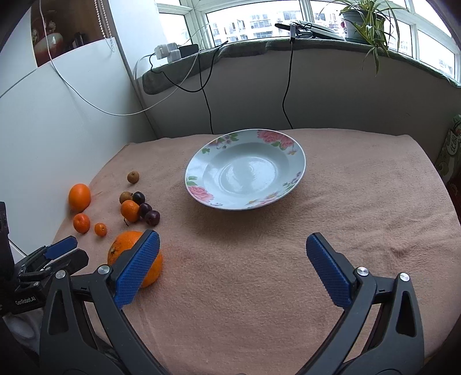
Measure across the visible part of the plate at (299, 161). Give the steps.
True size ~ 17.5 cm
Edges: (184, 182), (305, 158)
Size in pixels = sqrt((305 - 184)**2 + (182 - 158)**2) = 123 px
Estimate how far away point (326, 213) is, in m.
0.195
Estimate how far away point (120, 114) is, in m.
0.467
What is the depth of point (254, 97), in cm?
44.2
